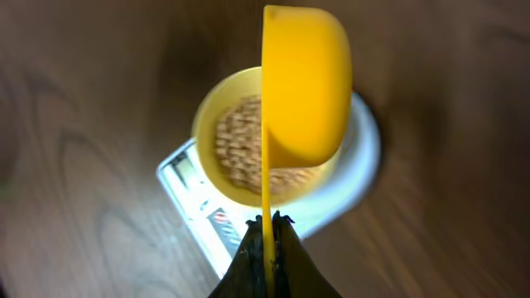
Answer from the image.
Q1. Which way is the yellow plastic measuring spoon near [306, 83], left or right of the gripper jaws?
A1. right

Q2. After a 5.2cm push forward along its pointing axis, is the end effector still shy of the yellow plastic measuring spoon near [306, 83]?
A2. no

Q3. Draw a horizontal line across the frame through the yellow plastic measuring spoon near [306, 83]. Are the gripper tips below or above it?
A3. below

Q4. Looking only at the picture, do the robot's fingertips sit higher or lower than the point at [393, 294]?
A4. higher

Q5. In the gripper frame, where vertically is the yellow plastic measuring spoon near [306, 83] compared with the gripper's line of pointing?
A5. 5.2cm up

